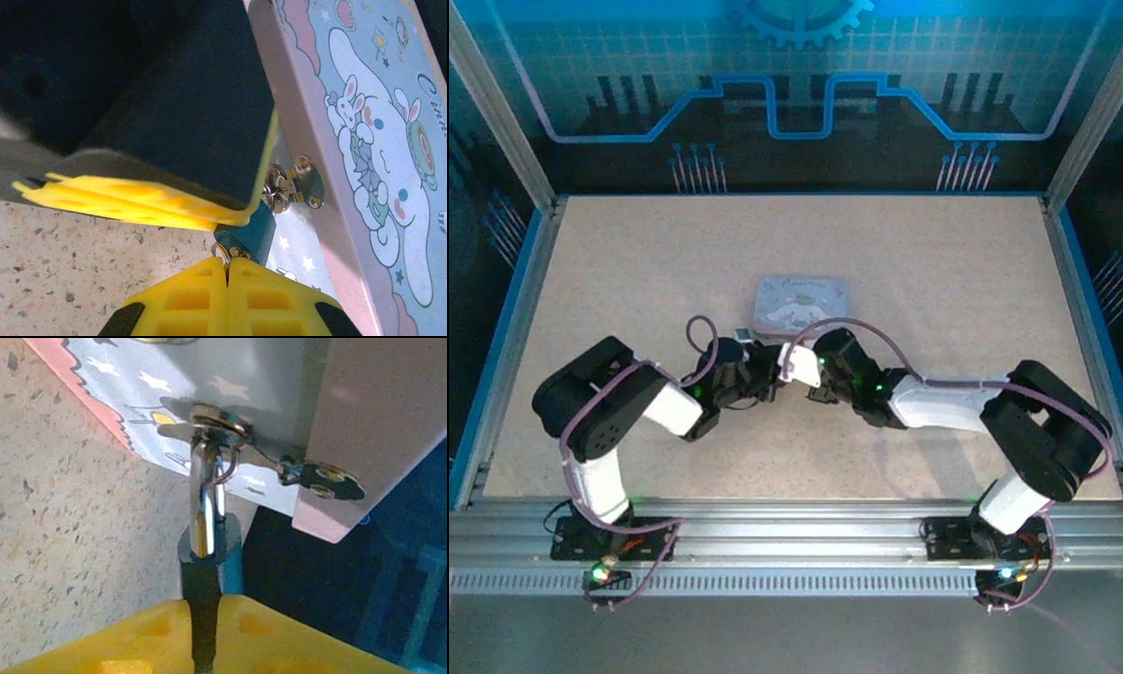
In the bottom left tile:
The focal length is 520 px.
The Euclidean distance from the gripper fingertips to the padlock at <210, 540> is 1.7 centimeters.
